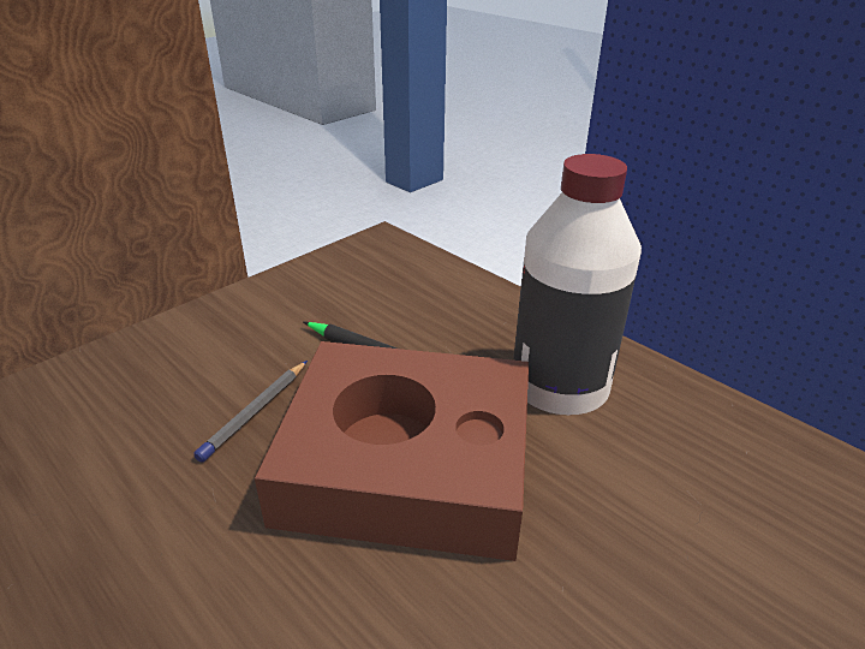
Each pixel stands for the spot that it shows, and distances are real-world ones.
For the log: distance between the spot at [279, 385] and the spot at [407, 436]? ~86 mm.
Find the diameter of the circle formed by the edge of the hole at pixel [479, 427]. ~23 mm.
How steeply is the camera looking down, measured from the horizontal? ~35°.
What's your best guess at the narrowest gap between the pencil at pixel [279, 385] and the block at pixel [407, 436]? ~19 mm.
